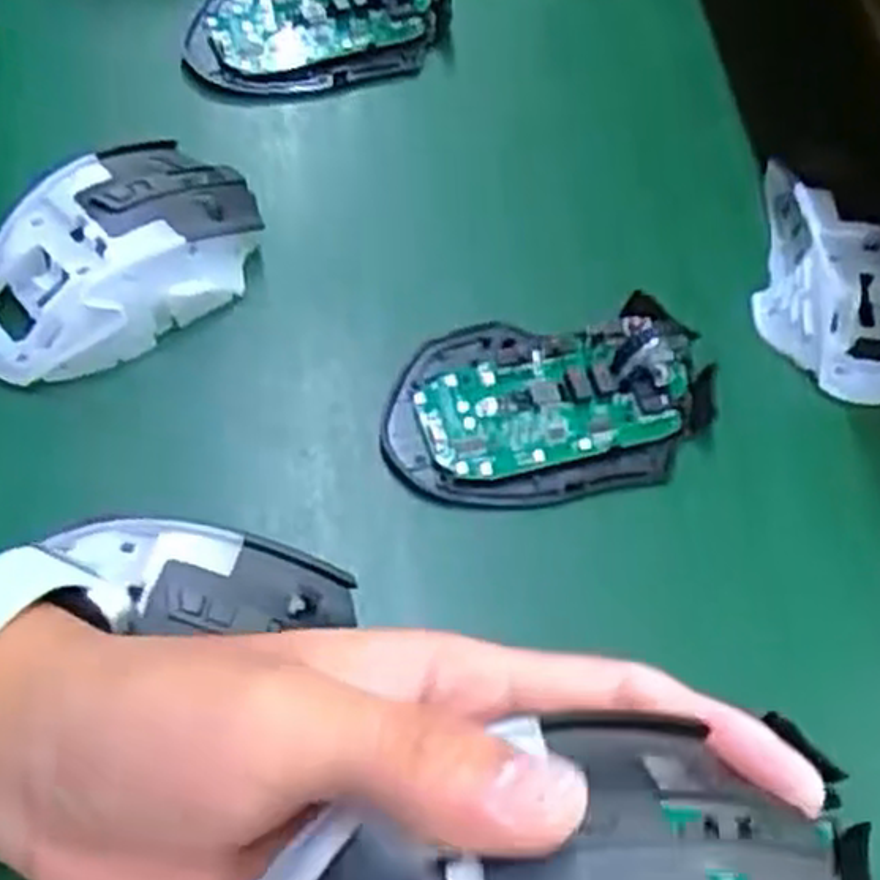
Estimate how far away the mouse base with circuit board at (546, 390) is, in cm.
39.3
